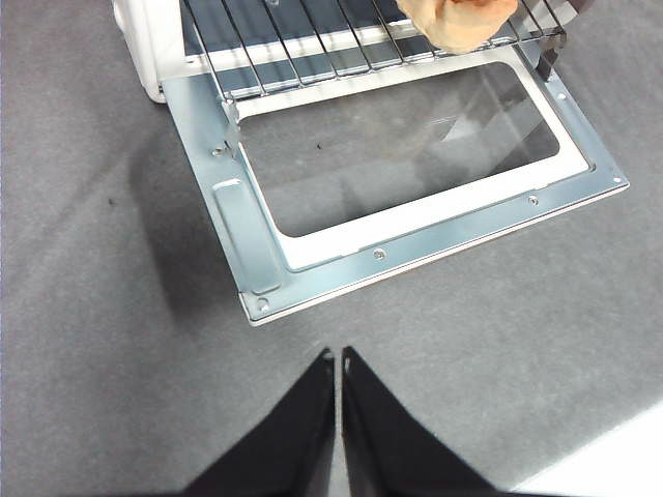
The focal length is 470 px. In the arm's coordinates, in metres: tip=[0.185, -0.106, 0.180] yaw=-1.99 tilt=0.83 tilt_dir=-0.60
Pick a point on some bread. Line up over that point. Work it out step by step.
Bread: at (455, 21)
Going straight down, the gripper lands at: (286, 414)
Error right in the image ~ 0.080 m
Error up in the image ~ 0.211 m
Image right, in the arm's axes = (cos(yaw), sin(yaw)) = (cos(-1.99), sin(-1.99)) = (-0.407, -0.913)
Image up, in the arm's axes = (-sin(yaw), cos(yaw)) = (0.913, -0.407)
Move = error right * image right + error up * image up = 0.080 * (-0.407, -0.913) + 0.211 * (0.913, -0.407) = (0.160, -0.159) m
Target = tip + move = (0.185, -0.106) + (0.160, -0.159) = (0.345, -0.265) m
Length of the move = sqrt(0.160**2 + (-0.159)**2) = 0.226 m
Lined up to begin with (within 0.02 m)? 0.226 >= 0.02, so no
